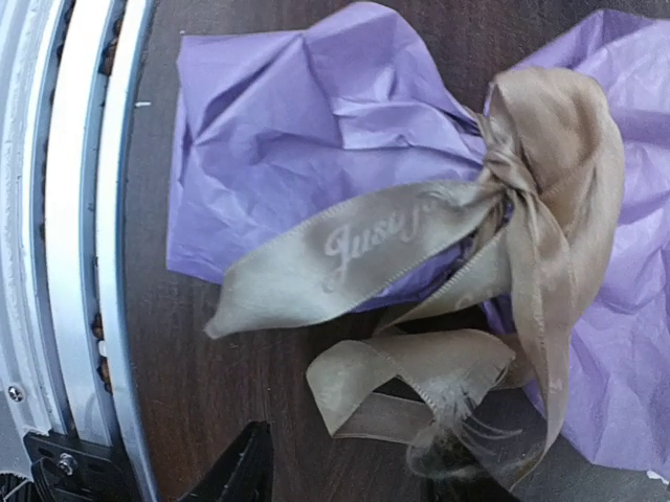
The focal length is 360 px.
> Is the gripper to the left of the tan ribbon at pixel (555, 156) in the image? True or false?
True.
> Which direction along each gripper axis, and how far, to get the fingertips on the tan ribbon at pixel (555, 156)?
4.9cm to the right, 7.8cm up, 1.2cm forward.
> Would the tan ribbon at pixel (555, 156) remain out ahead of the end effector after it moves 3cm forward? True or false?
False.
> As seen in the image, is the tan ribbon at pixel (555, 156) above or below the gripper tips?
Above.
